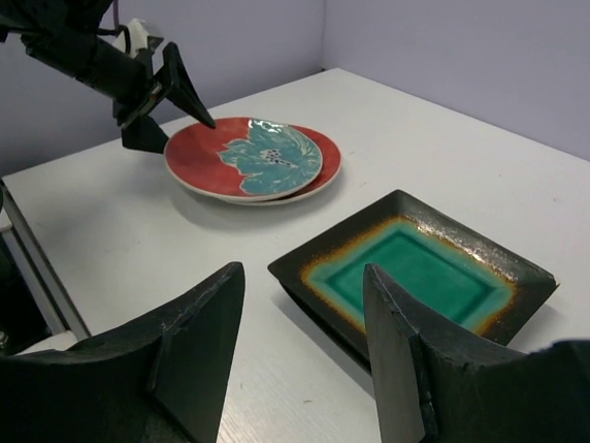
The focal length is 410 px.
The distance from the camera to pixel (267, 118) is 74 centimetres.
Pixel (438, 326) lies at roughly 9 centimetres from the camera.
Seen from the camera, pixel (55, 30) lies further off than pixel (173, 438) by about 33 centimetres.
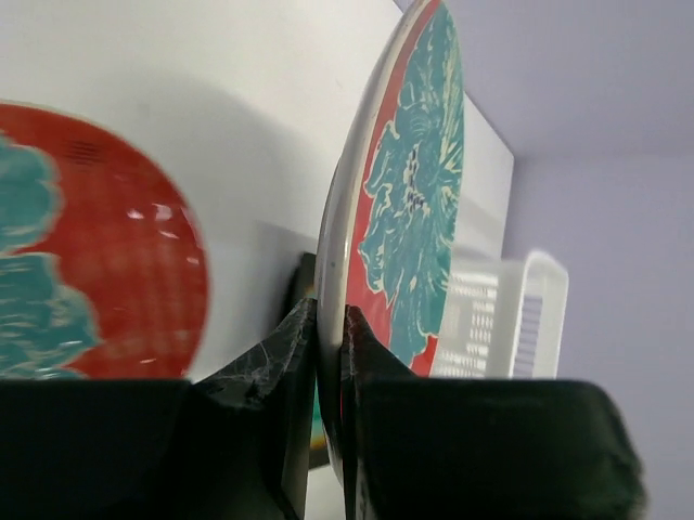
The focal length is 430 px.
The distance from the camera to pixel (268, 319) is 40 centimetres.
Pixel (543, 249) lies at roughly 91 centimetres from the camera.
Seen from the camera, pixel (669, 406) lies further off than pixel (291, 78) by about 35 centimetres.
